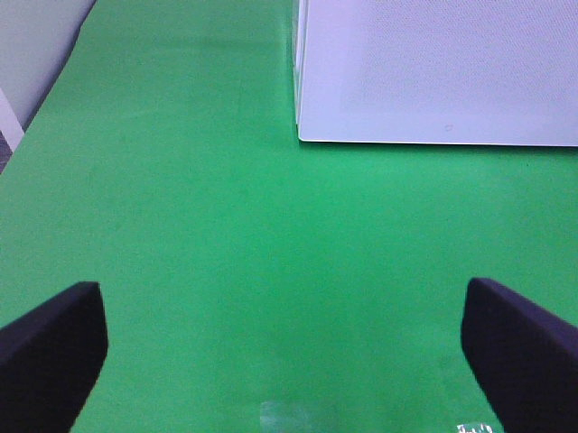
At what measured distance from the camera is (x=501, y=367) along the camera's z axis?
0.104 metres

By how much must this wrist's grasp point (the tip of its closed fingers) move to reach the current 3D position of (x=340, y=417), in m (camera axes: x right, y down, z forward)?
(0.040, 0.135, 0.218)

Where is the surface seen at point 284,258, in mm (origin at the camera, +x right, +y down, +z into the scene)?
(-3, 61, 441)

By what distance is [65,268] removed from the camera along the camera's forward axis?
1.428ft

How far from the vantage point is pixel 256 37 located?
0.761m

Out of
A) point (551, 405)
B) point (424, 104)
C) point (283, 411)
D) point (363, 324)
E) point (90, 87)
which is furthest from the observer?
point (90, 87)

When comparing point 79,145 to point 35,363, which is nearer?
point 35,363

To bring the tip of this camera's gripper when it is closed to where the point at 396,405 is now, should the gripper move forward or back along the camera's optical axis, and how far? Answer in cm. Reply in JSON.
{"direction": "forward", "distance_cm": 22.4}

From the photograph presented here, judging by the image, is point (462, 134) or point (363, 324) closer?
point (363, 324)

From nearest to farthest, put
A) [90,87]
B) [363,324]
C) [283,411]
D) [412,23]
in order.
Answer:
[283,411] → [363,324] → [412,23] → [90,87]

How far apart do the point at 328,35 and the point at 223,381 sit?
333 millimetres

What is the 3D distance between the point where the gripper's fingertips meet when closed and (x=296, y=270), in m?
0.313

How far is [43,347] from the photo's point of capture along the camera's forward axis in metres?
0.092

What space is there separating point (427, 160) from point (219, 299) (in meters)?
0.300

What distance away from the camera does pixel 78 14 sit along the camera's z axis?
2.682 ft

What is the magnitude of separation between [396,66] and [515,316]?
0.416 meters

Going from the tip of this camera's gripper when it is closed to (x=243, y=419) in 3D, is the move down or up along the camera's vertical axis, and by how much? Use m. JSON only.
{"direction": "down", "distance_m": 0.136}

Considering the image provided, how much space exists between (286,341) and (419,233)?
18.0 cm

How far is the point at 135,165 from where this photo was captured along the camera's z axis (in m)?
0.540

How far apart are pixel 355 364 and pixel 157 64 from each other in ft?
1.796

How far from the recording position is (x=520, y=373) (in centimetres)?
9.7

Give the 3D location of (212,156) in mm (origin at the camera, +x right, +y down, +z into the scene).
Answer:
(-92, -50, 550)

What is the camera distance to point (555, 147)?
0.555 metres

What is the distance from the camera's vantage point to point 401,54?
46.4cm

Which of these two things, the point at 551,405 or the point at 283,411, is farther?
the point at 283,411

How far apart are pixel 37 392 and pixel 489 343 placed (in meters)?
0.101

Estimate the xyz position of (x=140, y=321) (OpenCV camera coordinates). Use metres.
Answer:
(-0.130, 0.110, 0.396)
